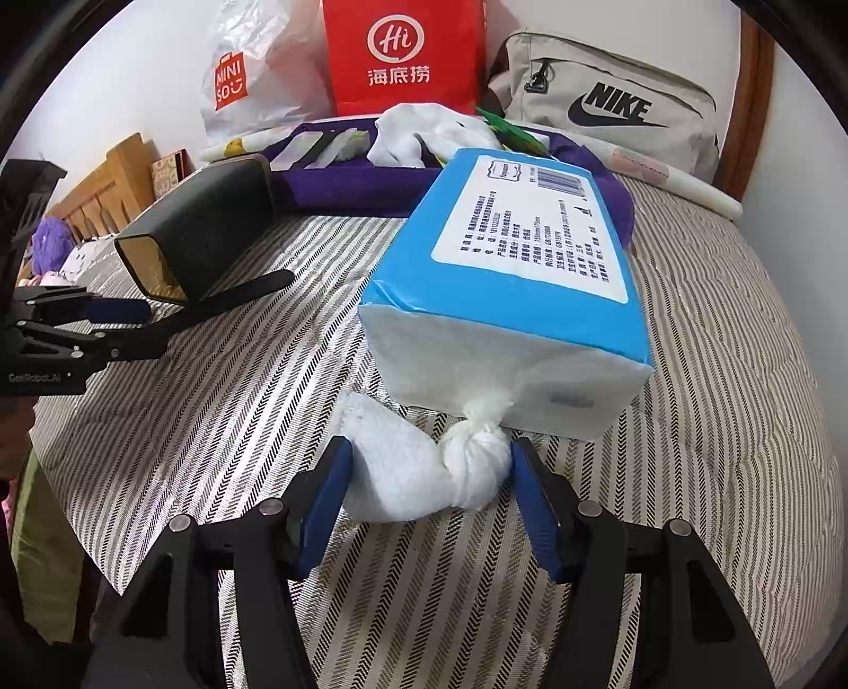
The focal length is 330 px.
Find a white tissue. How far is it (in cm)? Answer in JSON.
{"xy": [404, 479], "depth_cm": 10.1}
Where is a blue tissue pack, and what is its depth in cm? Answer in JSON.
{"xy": [502, 292], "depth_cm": 8.8}
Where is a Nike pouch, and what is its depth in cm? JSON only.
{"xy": [590, 108], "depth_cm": 28.9}
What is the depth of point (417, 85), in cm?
34.8
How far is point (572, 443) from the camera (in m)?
0.12
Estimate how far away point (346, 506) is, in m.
0.11
